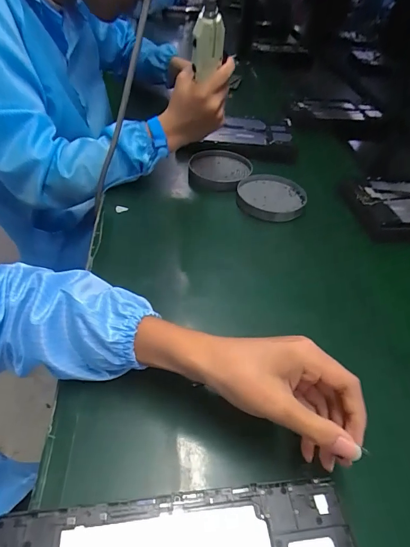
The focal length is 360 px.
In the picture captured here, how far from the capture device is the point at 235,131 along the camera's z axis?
0.753 metres

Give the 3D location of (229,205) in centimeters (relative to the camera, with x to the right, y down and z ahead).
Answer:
(4.2, -11.9, 62.3)

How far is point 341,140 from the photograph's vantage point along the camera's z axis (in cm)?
94.8

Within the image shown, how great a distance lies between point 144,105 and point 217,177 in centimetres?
58.9

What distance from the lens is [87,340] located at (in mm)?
307

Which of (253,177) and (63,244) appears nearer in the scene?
(253,177)

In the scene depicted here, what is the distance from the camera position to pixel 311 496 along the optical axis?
0.264 metres

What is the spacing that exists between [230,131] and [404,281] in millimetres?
449

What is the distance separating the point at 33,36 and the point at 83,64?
17.4cm

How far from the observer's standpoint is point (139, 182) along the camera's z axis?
629mm

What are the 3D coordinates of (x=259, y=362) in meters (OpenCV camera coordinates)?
(0.041, 0.068, 0.273)

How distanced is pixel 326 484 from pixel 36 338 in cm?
26.2

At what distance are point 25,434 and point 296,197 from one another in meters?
1.091

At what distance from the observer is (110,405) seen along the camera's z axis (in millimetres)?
351

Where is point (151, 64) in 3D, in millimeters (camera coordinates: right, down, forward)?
(-138, -535, 914)

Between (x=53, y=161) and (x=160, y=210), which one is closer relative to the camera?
(x=53, y=161)

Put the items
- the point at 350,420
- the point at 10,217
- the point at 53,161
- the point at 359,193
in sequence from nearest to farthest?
the point at 350,420 → the point at 53,161 → the point at 359,193 → the point at 10,217

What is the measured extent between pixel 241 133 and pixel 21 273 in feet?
1.847

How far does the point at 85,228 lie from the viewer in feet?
2.319

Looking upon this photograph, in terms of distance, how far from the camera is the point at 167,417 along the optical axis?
0.357m

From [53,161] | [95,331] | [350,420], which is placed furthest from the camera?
[53,161]

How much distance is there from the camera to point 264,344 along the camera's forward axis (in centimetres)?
28.2

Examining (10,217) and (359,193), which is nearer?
(359,193)
